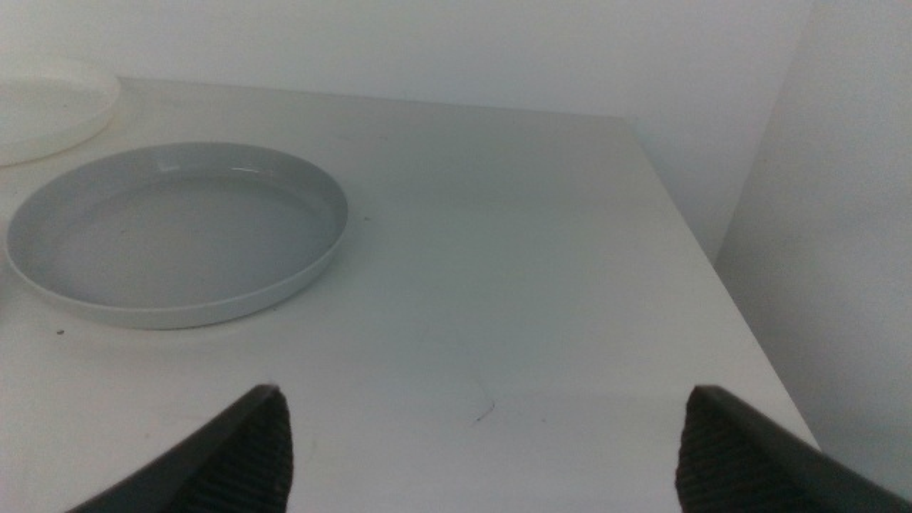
Is the grey bowl at x=178, y=235 at a distance of less than 0.27 m from the tips of the gripper fingers? (yes/no)
no
